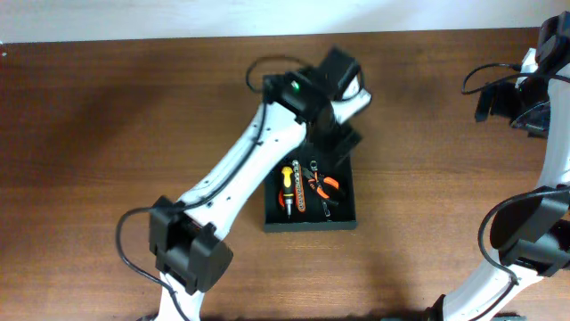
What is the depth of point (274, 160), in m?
0.51
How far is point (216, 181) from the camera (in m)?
0.48
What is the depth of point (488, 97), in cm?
72.7
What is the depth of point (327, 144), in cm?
69.2
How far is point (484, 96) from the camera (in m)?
0.73
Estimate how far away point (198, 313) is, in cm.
65.1
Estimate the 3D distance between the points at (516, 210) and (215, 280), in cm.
38.8
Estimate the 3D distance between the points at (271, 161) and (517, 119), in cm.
45.7
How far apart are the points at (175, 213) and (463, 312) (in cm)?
47.5
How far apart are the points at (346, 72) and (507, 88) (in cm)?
31.6
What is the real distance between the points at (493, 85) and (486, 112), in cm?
5.4
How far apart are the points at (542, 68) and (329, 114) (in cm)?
30.7
